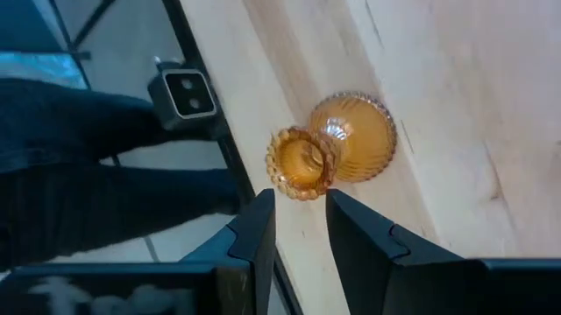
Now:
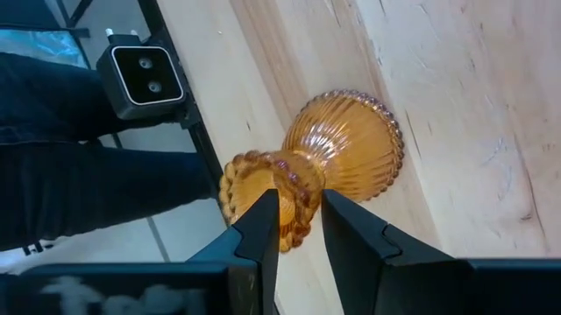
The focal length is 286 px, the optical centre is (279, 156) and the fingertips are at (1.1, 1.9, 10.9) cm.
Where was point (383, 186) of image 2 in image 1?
[380, 168]
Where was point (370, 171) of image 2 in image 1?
[371, 155]
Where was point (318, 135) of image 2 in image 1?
[332, 125]
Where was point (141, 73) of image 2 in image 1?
[184, 92]
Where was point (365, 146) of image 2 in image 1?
[367, 134]
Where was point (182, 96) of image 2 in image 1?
[215, 111]
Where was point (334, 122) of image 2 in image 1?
[344, 115]
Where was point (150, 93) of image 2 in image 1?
[191, 108]
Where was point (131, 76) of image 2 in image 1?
[177, 95]
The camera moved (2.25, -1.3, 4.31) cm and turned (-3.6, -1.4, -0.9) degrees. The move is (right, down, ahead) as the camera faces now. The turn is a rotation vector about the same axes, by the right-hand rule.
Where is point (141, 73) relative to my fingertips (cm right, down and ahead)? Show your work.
Match in image 1: (184, 92)
Lens distortion: small
With the camera's turn undone = (184, 92) rotated by (3.6, 1.4, 0.9) degrees = (191, 72)
Parallax in x = 191 - 141 = 50 px
Pixels from centre = 191 - 279 = -88 px
Depth = (focal length * move right - pixels from centre * move ahead) / parallax = (286 * 2.25 - (-88) * 4.31) / 50 = (643.5 - (-379.28)) / 50 = 1022.78 / 50 = 20.5 cm
Right of the camera = (x - centre x) * depth / focal length = (141 - 279) * 20.5 / 286 = -9.9 cm
Down from the camera = (y - centre y) * depth / focal length = (73 - 156) * 20.5 / 286 = -5.9 cm
Offset = (right, down, depth) - fingertips = (-9.9, -5.9, 20.5) - (1.1, 1.9, 10.9) = (-11.0, -7.8, 9.6) cm
Between the fingers? no
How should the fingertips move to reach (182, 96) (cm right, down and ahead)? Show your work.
Match in image 1: (215, 111)
Lens distortion: small
With the camera's turn undone = (215, 111) rotated by (3.6, 1.4, 0.9) degrees = (222, 92)
Parallax in x = 222 - 182 = 40 px
Pixels from centre = 222 - 279 = -57 px
Depth = (focal length * move right - pixels from centre * move ahead) / parallax = (286 * 2.25 - (-57) * 4.31) / 40 = (643.5 - (-245.67)) / 40 = 889.17 / 40 = 22.2 cm
Right of the camera = (x - centre x) * depth / focal length = (182 - 279) * 22.2 / 286 = -7.5 cm
Down from the camera = (y - centre y) * depth / focal length = (96 - 156) * 22.2 / 286 = -4.7 cm
Offset = (right, down, depth) - fingertips = (-7.5, -4.7, 22.2) - (1.1, 1.9, 10.9) = (-8.6, -6.6, 11.3) cm
Between the fingers? no
